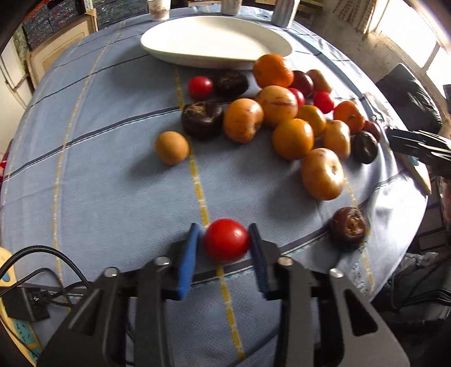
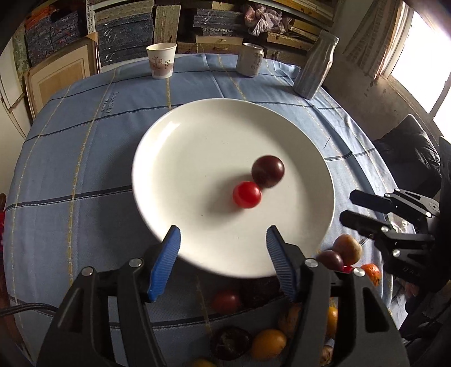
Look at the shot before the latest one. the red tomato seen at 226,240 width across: 3.0 centimeters.
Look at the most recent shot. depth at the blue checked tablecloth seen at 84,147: 21.3 centimeters.
